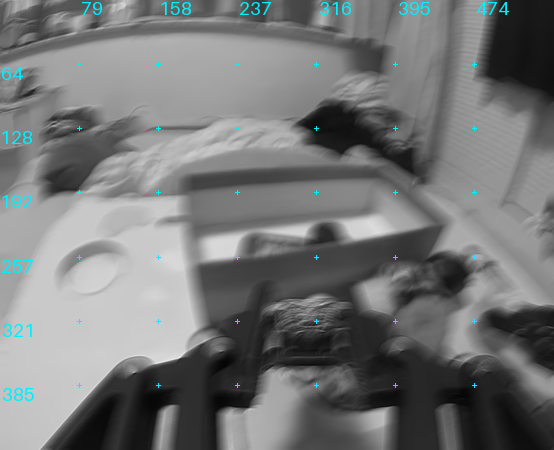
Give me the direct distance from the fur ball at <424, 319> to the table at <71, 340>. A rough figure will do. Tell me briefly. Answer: roughly 276 mm
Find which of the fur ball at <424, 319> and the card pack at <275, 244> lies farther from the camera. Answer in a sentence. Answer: The card pack, it's more distant.
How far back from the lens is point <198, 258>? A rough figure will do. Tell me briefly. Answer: Looks like 272 mm.
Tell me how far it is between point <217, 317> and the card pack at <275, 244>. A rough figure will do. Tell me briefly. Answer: Somewhere around 93 mm.
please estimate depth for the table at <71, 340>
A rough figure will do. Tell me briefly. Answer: Depth: 175 mm.
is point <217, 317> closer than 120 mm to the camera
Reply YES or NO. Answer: NO
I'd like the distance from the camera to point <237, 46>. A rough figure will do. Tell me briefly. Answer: Depth: 1261 mm.
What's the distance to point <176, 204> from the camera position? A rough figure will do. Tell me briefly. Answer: Roughly 345 mm from the viewpoint.
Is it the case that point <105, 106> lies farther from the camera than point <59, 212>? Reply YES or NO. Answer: YES
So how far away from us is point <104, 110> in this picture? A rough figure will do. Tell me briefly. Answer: 1236 mm from the camera.
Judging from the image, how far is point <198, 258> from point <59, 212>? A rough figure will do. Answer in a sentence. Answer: I'd say 675 mm.
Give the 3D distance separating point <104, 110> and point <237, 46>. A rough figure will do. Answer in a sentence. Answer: It's about 773 mm.
